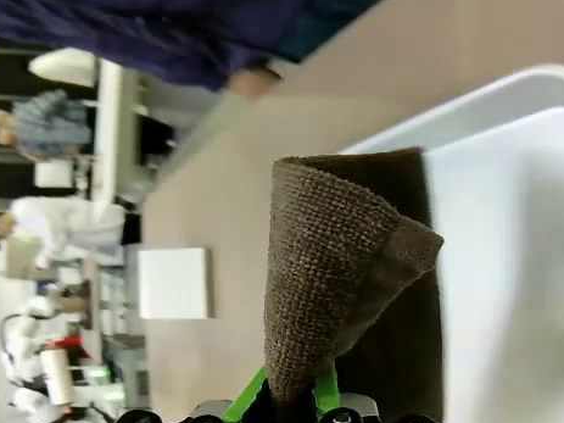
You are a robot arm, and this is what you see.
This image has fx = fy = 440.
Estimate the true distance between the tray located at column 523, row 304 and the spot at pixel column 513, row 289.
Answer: ~0.4 inches
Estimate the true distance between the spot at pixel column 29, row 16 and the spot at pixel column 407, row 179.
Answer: ~19.4 inches
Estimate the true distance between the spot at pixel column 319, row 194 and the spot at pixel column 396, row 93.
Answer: ~9.6 inches
